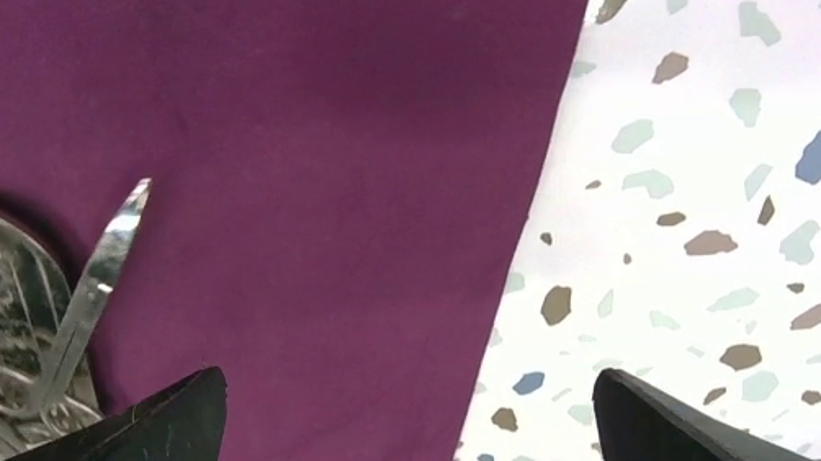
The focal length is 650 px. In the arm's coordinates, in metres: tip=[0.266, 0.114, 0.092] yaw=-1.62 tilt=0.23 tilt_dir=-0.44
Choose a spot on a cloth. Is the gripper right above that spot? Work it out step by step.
Cloth: at (331, 80)
Where the gripper would land: (389, 205)
Offset right in the image ≈ -0.016 m
Offset up in the image ≈ 0.043 m
Image right, in the arm's axes = (cos(yaw), sin(yaw)) = (cos(-1.62), sin(-1.62)) = (-0.049, -0.999)
Image up, in the arm's axes = (-sin(yaw), cos(yaw)) = (0.999, -0.049)
Move = offset right * image right + offset up * image up = -0.016 * (-0.049, -0.999) + 0.043 * (0.999, -0.049) = (0.044, 0.014) m
Goal = tip + move = (0.266, 0.114) + (0.044, 0.014) = (0.310, 0.128) m
Distance to move = sqrt(0.044^2 + 0.014^2) = 0.046 m
Lined up (within 0.02 m)? 0.046 >= 0.02, so no
